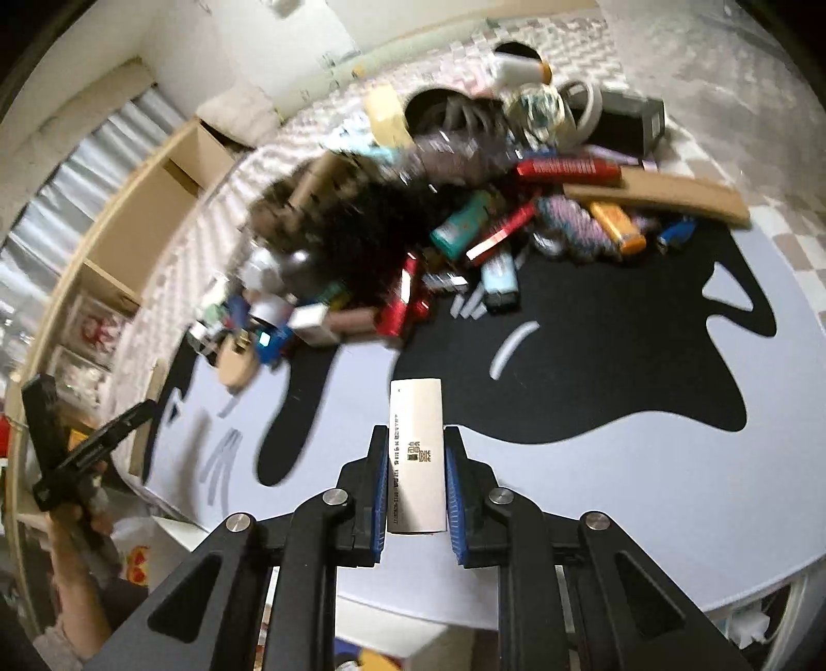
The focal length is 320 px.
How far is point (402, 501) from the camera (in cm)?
9.4
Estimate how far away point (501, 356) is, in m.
0.188
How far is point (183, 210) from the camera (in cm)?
95.5
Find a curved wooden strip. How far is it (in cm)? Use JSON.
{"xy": [661, 194], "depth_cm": 15.7}
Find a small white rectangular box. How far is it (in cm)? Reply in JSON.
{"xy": [417, 444], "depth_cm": 10.2}
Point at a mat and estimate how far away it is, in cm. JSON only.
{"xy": [594, 465], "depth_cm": 13.3}
